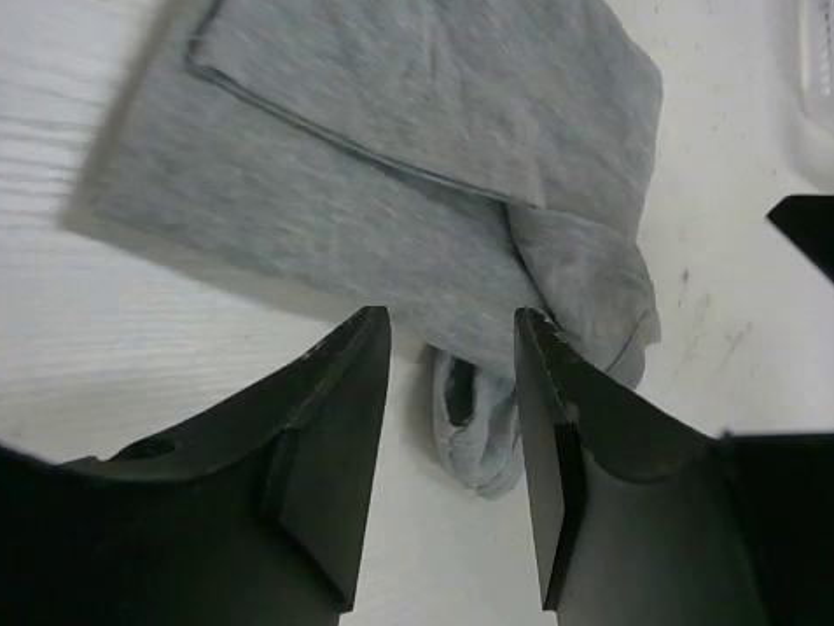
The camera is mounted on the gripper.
[request] State whether the grey fabric at x=390, y=107 appears left or right of the gripper.
1: right 2: left
[reply] 2
[request] How far ahead, along the approach direction, is the grey fabric at x=390, y=107 from the gripper fingers?
1: 0.480 metres 2: 0.102 metres 3: 0.171 metres 4: 0.286 metres
[reply] 2
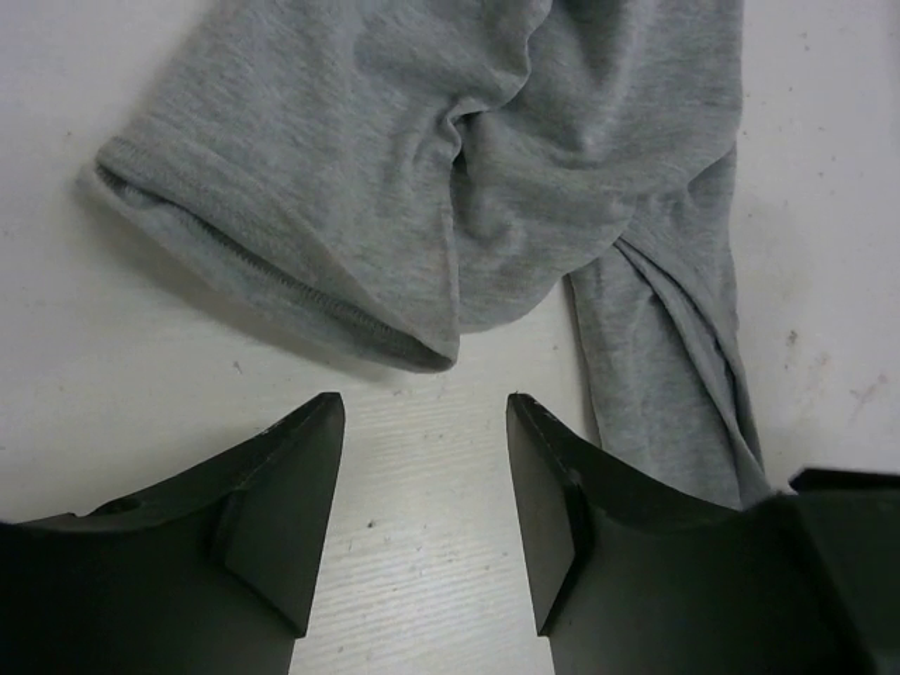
[request] State whether the grey fabric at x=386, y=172 appears left or right of the gripper.
1: right 2: left
[reply] 2
[request] How far ahead, along the approach direction, is the grey fabric from the gripper fingers?
1: 0.086 metres 2: 0.059 metres 3: 0.027 metres 4: 0.040 metres
[reply] 1
